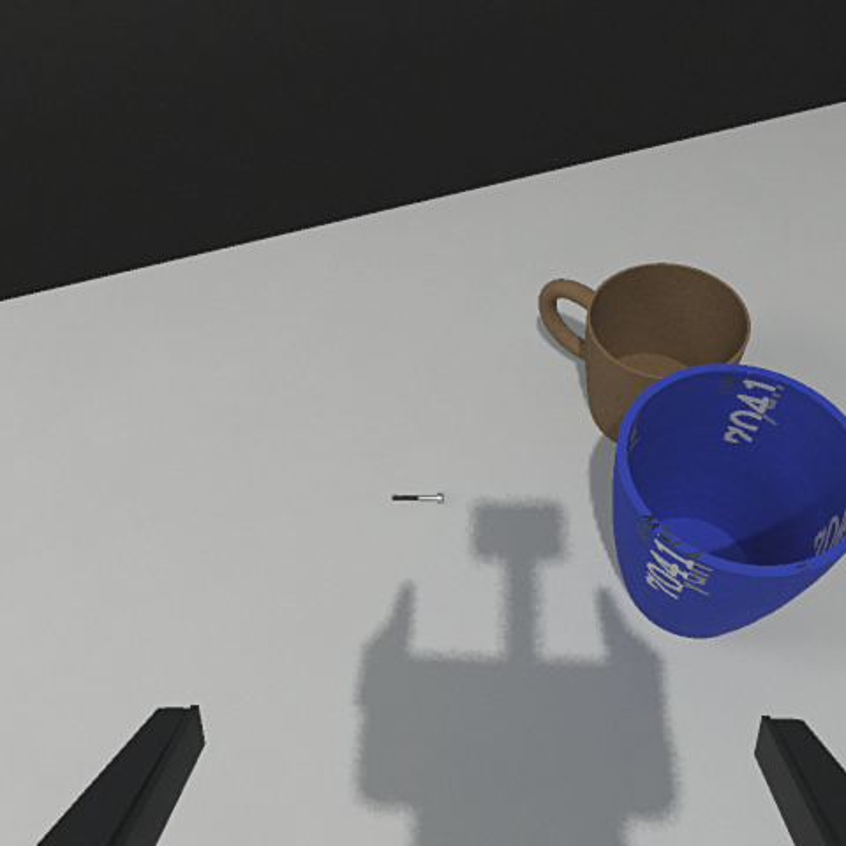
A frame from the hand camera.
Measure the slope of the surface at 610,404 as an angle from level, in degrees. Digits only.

85

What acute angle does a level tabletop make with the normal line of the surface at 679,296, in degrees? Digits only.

3

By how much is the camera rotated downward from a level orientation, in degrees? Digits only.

54

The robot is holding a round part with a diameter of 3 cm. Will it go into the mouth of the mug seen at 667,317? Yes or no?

yes

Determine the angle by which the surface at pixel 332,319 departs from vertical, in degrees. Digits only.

90

